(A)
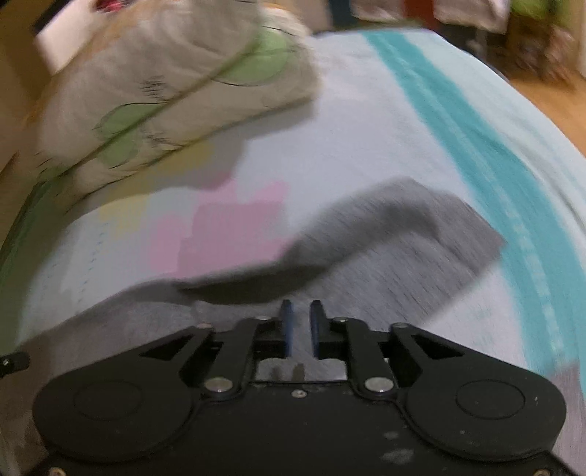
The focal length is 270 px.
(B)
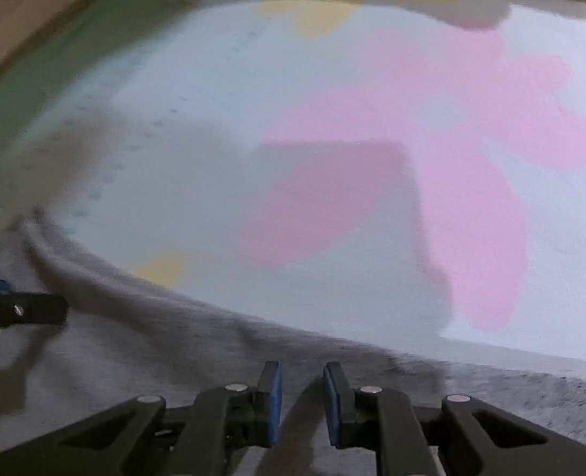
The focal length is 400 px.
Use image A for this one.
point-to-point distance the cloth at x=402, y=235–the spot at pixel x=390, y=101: 25.0 cm
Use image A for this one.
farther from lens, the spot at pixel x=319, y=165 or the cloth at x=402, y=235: The spot at pixel x=319, y=165
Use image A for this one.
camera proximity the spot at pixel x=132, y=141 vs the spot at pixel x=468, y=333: The spot at pixel x=468, y=333
